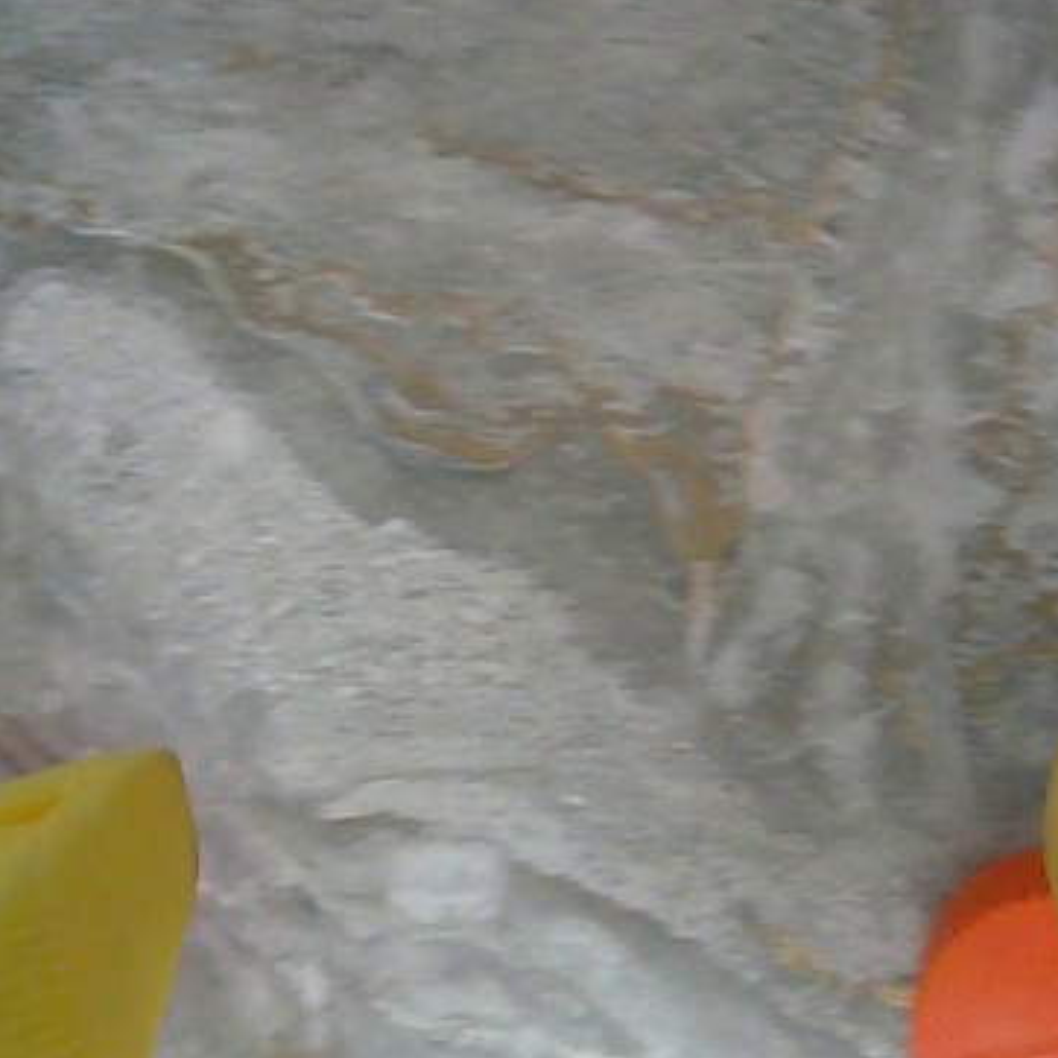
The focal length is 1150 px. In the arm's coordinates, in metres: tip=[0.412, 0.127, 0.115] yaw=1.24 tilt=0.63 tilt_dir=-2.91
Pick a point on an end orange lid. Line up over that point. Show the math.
End orange lid: pixel (995, 998)
Spot straight below the gripper: (835, 625)
Offset right in the picture ≈ 0.024 m
Offset up in the picture ≈ -0.048 m
Picture right, in the arm's axes = (cos(yaw), sin(yaw)) = (cos(1.24), sin(1.24)) = (0.325, 0.946)
Picture up, in the arm's axes = (-sin(yaw), cos(yaw)) = (-0.946, 0.325)
Move = offset right × picture right + offset up × picture up = 0.024 × (0.325, 0.946) + (-0.048) × (-0.946, 0.325) = (0.053, 0.007) m
Target = tip + move = (0.412, 0.127) + (0.053, 0.007) = (0.465, 0.134) m
Length of the move = √(0.053² + 0.007²) = 0.053 m
Lined up to begin with (within 0.02 m)? 0.053 ≥ 0.02, so no
